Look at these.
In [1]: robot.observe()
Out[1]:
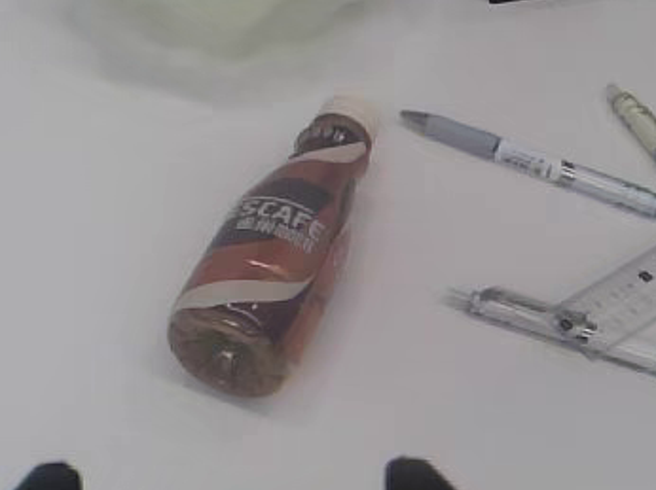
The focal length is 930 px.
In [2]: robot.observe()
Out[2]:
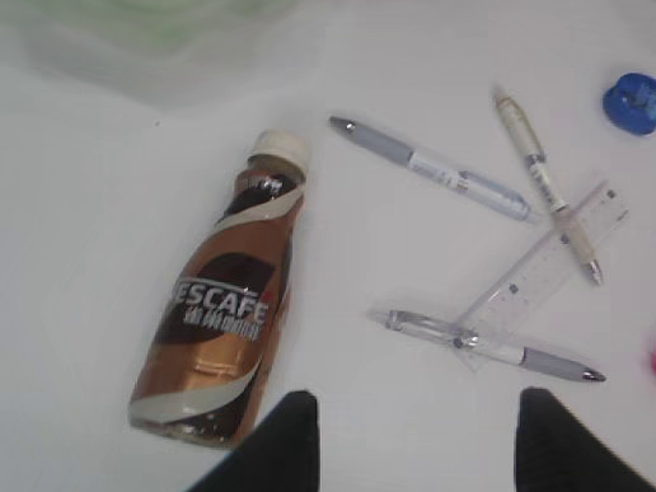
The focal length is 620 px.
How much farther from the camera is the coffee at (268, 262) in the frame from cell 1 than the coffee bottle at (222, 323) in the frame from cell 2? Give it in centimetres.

9.1 centimetres

